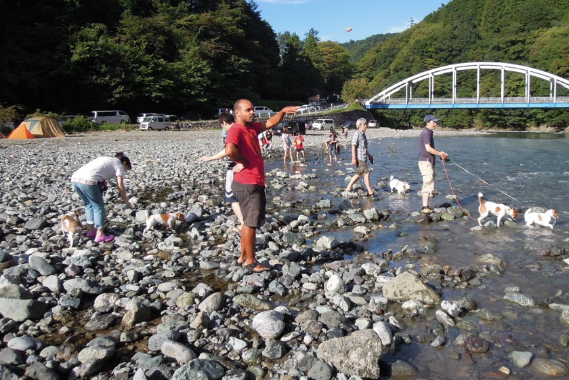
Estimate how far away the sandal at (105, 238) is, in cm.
612.0
